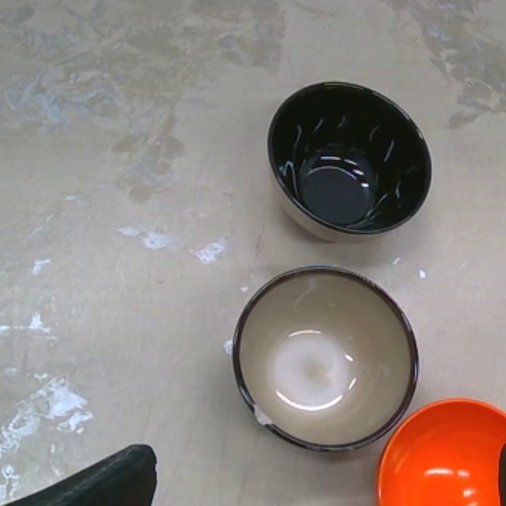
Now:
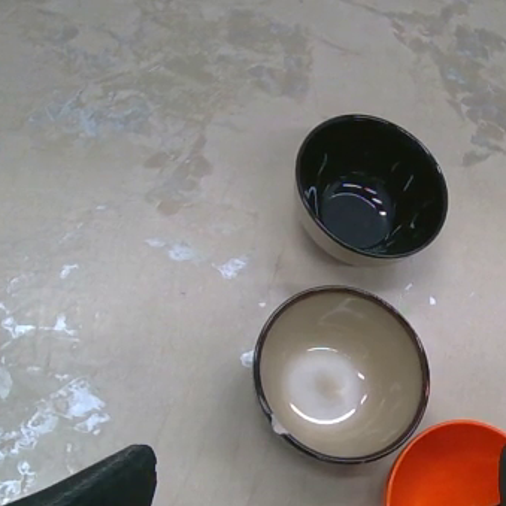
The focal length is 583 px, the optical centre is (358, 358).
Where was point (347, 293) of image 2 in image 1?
[327, 273]
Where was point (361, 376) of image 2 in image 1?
[349, 358]
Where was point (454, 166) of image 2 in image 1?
[440, 130]
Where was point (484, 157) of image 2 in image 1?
[472, 118]
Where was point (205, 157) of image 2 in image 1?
[176, 137]
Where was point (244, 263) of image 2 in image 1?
[222, 247]
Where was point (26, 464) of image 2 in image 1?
[9, 468]
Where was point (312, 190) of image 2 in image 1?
[289, 165]
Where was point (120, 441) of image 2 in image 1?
[104, 438]
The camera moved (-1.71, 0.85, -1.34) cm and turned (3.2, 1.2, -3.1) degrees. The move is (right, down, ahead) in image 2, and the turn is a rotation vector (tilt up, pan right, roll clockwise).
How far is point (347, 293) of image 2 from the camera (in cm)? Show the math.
Same point in image 1: (327, 273)
Lens distortion: small
With the camera's turn undone = (327, 273) rotated by (-3.2, -1.2, 3.1) degrees = (319, 304)
Disparity in x = 319 - 347 = -28 px
Pixels from centre = 319 - 358 = -39 px
Depth = (focal length × move right - pixels from centre × move ahead) / disparity = (583 × (-1.71) - (-39) × (-1.34)) / (-28) = (-996.93 - 52.26) / (-28) = -1049.19 / (-28) = 37.5 cm
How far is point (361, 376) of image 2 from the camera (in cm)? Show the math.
Same point in image 1: (349, 358)
Lens distortion: small
With the camera's turn undone = (349, 358) rotated by (-3.2, -1.2, 3.1) degrees = (336, 390)
Disparity in x = 336 - 361 = -25 px
Pixels from centre = 336 - 358 = -22 px
Depth = (focal length × move right - pixels from centre × move ahead) / disparity = (583 × (-1.71) - (-22) × (-1.34)) / (-25) = (-996.93 - 29.48) / (-25) = -1026.41 / (-25) = 41.1 cm
